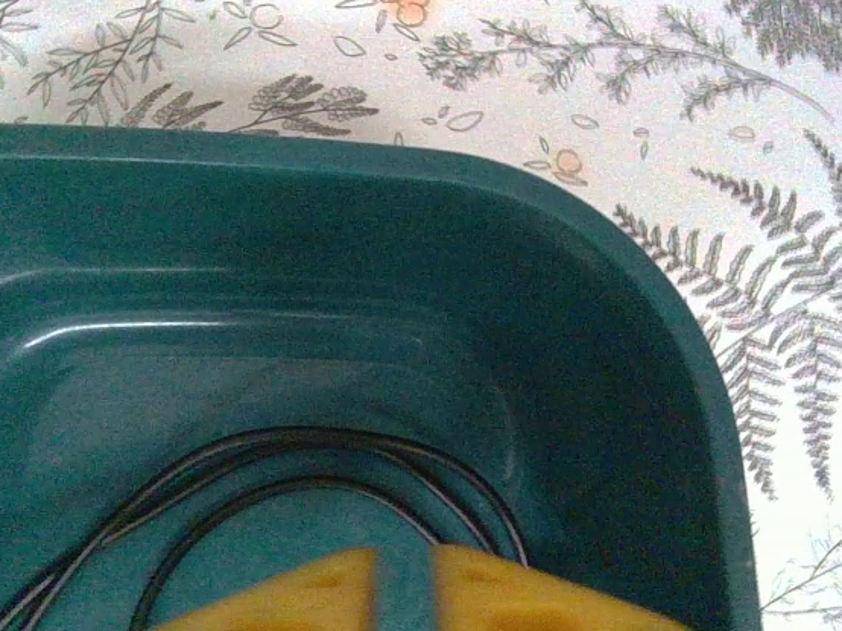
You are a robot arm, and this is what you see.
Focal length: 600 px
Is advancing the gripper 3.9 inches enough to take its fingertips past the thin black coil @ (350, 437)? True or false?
True
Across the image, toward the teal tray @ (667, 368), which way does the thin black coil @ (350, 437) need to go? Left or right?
Right
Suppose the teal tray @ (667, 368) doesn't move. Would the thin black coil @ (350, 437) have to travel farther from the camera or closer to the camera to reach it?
Closer
